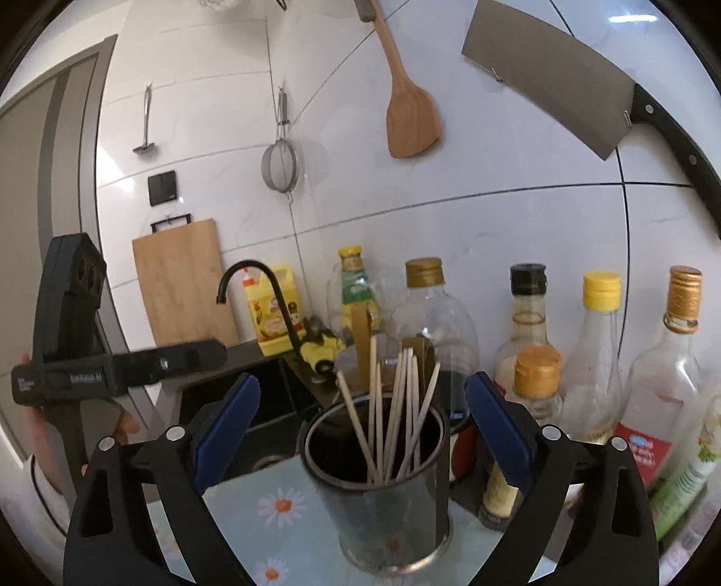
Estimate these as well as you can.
1. Roughly how far is point [262, 144] from point [238, 251] in the actual scene?
approx 13.3 in
2. Please tell me the depth of point [304, 83] as seen from the camera.
19.7 in.
3. camera to point [431, 168] distance pls
Close to 11.9 in.
4. I'm trying to tell which is farther from the camera, point [233, 140] or point [391, 471].
Point [233, 140] is deeper.
5. From this vantage point, how far off is point [262, 144]?
Around 28.1 in.
6. How far does point [238, 251] lie from the point of view of this shot?
Somewhere near 28.9 in.
